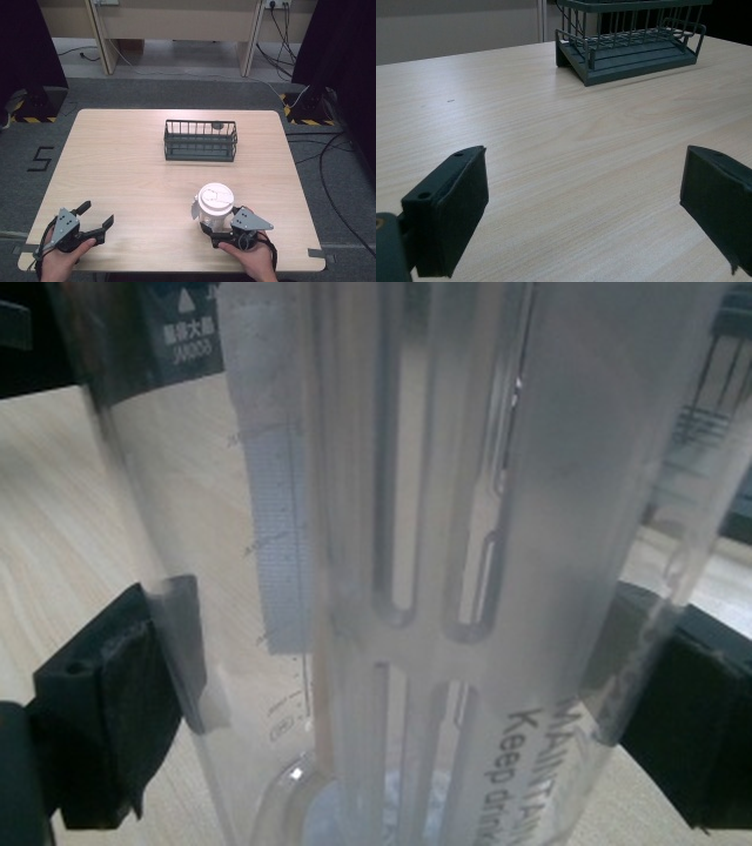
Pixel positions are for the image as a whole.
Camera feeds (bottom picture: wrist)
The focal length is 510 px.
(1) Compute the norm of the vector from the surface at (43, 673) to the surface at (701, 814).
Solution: approx. 3.5 inches
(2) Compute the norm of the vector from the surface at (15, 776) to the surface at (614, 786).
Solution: approx. 5.8 inches
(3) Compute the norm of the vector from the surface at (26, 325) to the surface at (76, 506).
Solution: approx. 4.7 inches
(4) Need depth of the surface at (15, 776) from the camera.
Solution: approx. 2.0 inches
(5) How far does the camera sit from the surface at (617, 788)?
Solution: approx. 5.8 inches
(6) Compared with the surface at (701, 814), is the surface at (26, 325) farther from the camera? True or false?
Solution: true
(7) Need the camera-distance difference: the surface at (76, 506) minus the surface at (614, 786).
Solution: approx. 4.9 inches
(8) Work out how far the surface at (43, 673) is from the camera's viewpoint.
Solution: approx. 2.4 inches
